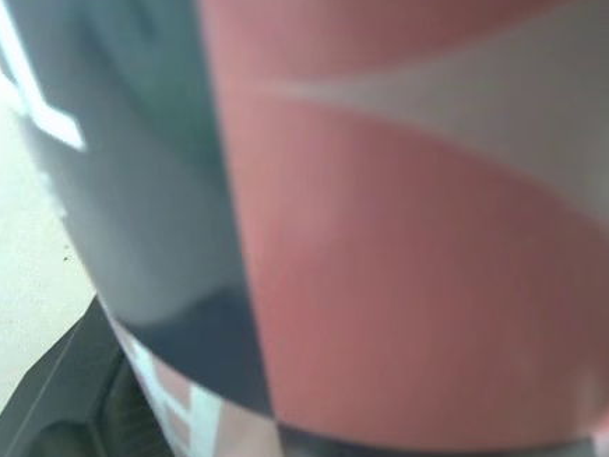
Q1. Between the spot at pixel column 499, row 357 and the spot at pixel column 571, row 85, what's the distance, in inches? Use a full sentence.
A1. A string stretched from the spot at pixel column 499, row 357 to the spot at pixel column 571, row 85 would measure 1.0 inches.

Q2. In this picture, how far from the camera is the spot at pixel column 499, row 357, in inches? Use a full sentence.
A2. The spot at pixel column 499, row 357 is at a depth of 1.9 inches.

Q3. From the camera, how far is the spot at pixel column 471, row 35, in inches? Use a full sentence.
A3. The range from the camera to the spot at pixel column 471, row 35 is 1.5 inches.

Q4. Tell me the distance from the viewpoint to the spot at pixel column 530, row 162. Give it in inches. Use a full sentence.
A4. The distance from the camera to the spot at pixel column 530, row 162 is 1.6 inches.

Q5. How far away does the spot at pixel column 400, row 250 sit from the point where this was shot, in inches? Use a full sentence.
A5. In camera coordinates, the spot at pixel column 400, row 250 has a depth of 1.8 inches.

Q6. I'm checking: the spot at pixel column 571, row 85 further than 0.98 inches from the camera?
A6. yes

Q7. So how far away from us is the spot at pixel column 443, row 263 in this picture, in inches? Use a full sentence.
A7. The spot at pixel column 443, row 263 lies at roughly 1.8 inches from the camera.

